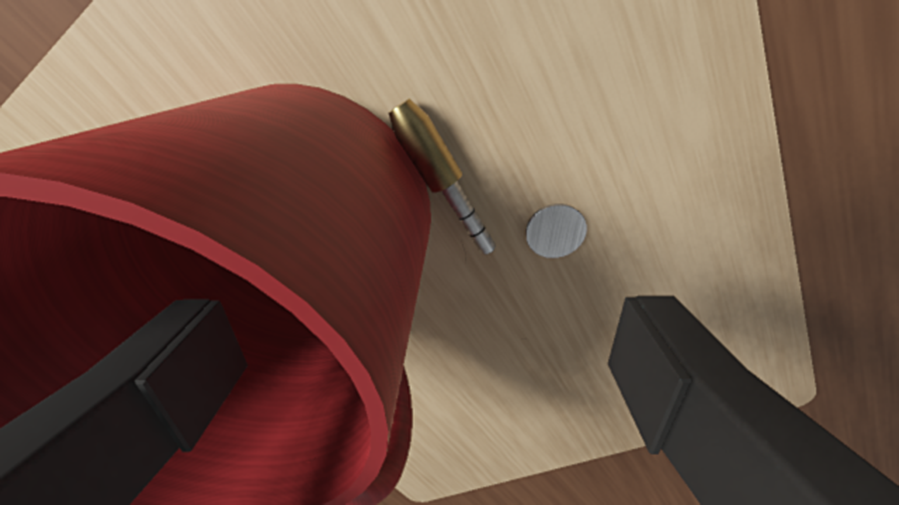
> Distance from the jaw tips to the coin along the approach axis? Use centimetres. Tell me briefly.
Roughly 5.0 centimetres ahead of the tips.
> Distance from the jaw tips to pixel (x=259, y=314) along the approach axis? Use centimetres. Tell me briefly.
Roughly 3.7 centimetres ahead of the tips.
> Distance from the jaw tips to the plug along the approach axis? Use centimetres. Tell me briefly.
Roughly 4.1 centimetres ahead of the tips.
